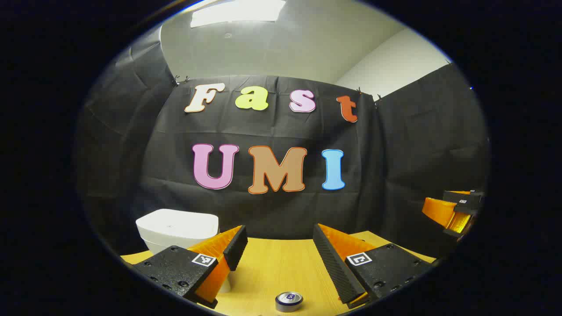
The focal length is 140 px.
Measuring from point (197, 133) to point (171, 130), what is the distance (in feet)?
0.753

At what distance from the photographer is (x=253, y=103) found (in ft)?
2.733

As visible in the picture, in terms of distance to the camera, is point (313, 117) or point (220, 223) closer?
point (220, 223)

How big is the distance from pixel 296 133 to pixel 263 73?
174.1 cm

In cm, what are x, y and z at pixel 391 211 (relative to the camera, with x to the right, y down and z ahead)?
(67.0, 36.2, 58.3)

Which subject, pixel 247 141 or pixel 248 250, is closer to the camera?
pixel 248 250

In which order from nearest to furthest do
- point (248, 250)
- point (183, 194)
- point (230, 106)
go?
point (248, 250)
point (183, 194)
point (230, 106)

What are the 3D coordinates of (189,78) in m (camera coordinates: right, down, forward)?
(-0.786, -0.786, 0.806)

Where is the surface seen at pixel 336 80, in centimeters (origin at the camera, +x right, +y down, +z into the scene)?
(89.1, -141.7, 175.9)

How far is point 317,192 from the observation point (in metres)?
0.762

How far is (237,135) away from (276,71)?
1.706 meters

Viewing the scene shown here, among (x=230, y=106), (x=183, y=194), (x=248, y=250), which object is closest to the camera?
(x=248, y=250)

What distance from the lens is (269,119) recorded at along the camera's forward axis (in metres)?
0.824

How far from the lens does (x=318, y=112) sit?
0.837m

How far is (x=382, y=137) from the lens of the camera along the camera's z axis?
2.510 ft

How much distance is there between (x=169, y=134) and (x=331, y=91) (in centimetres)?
122.4

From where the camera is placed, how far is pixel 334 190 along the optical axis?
0.757m

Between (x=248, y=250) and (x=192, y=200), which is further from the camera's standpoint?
(x=192, y=200)

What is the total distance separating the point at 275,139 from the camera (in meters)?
0.796

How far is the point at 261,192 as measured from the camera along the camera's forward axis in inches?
29.50

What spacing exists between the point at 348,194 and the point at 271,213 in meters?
0.474

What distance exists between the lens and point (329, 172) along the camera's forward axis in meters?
0.769

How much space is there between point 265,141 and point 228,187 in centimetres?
36.9
